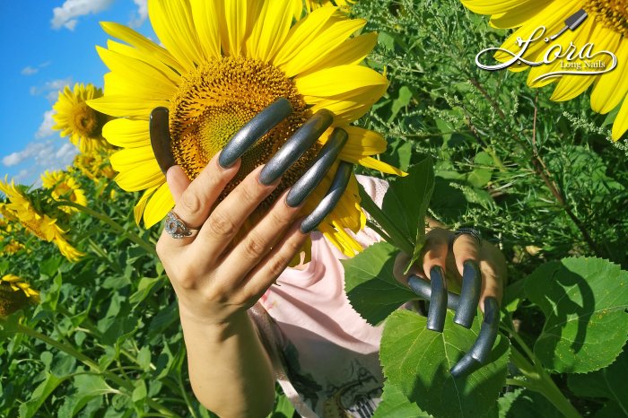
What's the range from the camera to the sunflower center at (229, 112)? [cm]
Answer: 72.9
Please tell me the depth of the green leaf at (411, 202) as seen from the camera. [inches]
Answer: 28.6
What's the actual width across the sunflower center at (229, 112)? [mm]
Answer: 128
